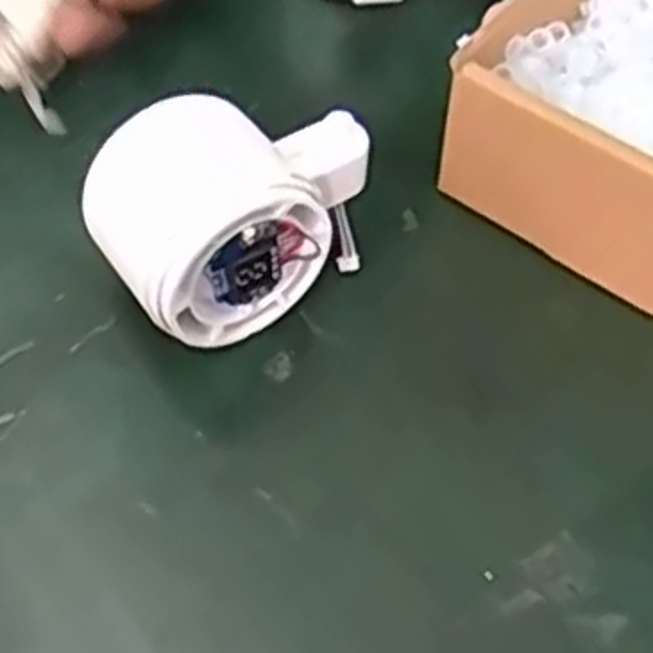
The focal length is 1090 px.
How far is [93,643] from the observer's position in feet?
0.892

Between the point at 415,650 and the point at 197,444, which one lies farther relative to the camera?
the point at 197,444

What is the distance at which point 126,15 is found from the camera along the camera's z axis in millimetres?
372

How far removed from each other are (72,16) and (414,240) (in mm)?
135

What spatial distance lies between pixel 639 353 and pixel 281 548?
126mm

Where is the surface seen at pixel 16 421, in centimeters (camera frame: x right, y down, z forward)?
(-8.8, 2.7, 30.6)

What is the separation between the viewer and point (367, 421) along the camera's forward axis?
0.316 metres

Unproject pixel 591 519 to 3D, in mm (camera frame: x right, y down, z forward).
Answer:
(71, 52, 302)

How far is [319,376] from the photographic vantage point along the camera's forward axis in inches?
12.79

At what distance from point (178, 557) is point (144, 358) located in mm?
65

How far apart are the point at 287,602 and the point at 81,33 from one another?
20.2cm

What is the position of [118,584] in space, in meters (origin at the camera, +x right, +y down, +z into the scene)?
(-0.054, 0.067, 0.280)

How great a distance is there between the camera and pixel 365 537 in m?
0.293

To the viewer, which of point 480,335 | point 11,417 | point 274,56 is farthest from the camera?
point 274,56

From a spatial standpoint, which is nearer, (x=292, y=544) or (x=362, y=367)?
(x=292, y=544)

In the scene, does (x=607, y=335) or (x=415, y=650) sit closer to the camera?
(x=415, y=650)

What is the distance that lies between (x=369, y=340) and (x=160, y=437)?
0.071 m

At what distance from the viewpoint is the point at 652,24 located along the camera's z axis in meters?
0.386

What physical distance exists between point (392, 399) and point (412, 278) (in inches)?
1.86

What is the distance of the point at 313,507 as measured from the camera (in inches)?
11.74

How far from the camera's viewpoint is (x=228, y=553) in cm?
28.7

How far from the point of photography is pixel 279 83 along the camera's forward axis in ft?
1.428

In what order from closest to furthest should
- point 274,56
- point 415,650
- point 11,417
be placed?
point 415,650, point 11,417, point 274,56
